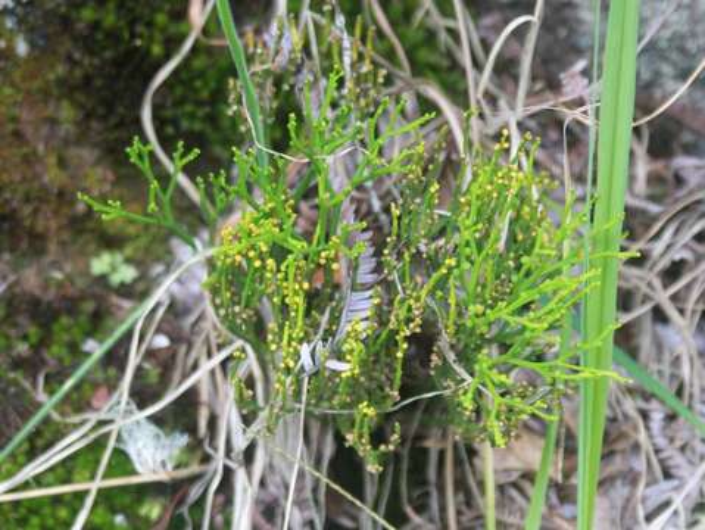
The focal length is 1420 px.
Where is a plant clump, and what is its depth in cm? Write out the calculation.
Pixel: (384, 267)
Opposite edges: (137, 143), (583, 377)
Apparent span = √((583 - 137)² + (377 - 143)²) = 504 px
True span ≈ 16.0 cm
Distance = focal length × true span / apparent span = 1420 × 16.0 / 504 = 45.1 cm
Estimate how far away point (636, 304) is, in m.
0.539
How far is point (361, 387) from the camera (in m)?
0.458
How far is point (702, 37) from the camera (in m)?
0.543
